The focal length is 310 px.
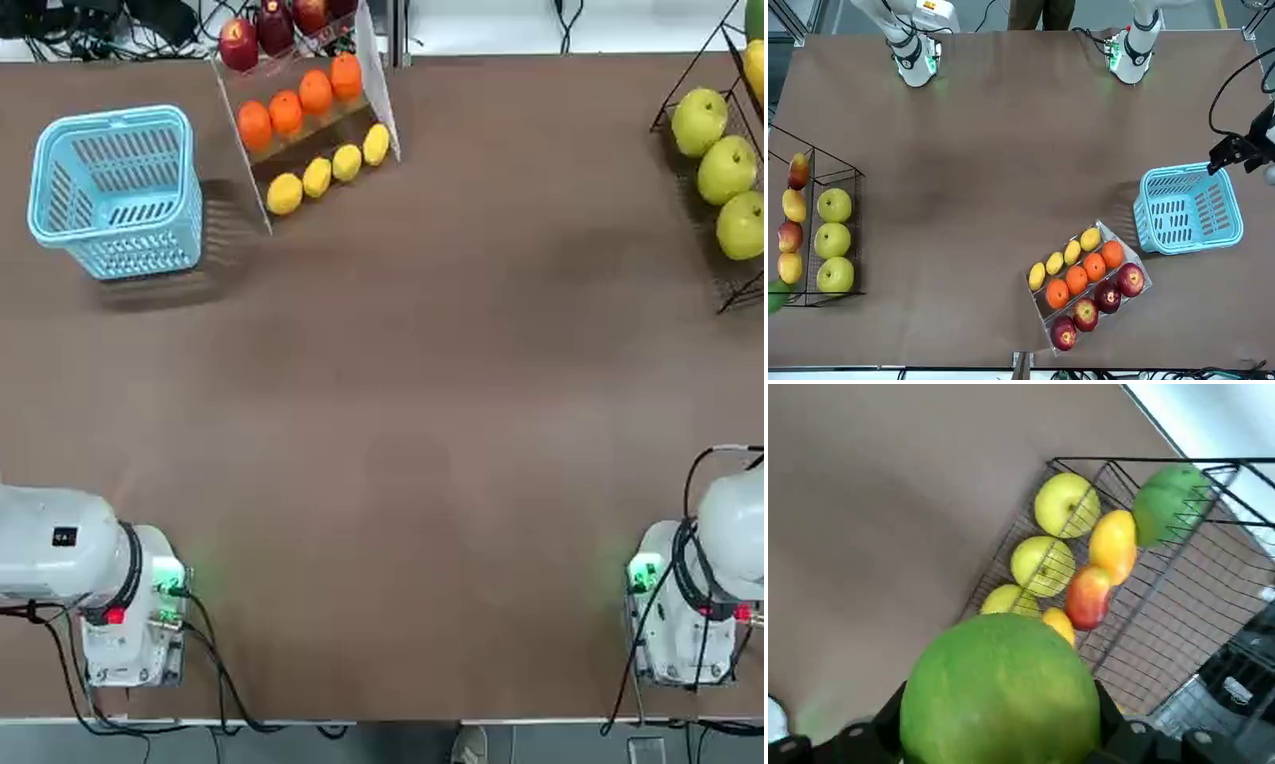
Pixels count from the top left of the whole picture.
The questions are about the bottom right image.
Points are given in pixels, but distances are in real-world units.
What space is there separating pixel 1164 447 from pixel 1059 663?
2.027 ft

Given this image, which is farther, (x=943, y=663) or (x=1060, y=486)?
(x=1060, y=486)

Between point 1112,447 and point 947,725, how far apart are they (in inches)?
23.79

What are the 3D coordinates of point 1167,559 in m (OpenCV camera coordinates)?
(0.303, -0.034, 0.642)

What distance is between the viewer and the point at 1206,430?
59.1 centimetres

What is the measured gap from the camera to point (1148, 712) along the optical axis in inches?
28.21

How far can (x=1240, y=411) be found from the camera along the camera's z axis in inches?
23.15

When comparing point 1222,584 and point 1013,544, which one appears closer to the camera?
point 1013,544

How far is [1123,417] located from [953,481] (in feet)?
1.128

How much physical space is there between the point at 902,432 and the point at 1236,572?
0.732 meters

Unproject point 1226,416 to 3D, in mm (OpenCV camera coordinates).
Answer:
(393, -307, 588)

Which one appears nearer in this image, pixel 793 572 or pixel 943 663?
pixel 943 663

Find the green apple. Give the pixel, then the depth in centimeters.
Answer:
(1000, 694), 9.9 centimeters

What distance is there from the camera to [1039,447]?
574 mm

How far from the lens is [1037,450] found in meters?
0.575

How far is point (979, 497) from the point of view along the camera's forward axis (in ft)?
1.913

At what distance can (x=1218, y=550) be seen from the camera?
25.32 inches

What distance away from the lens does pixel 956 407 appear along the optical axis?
0.546 m
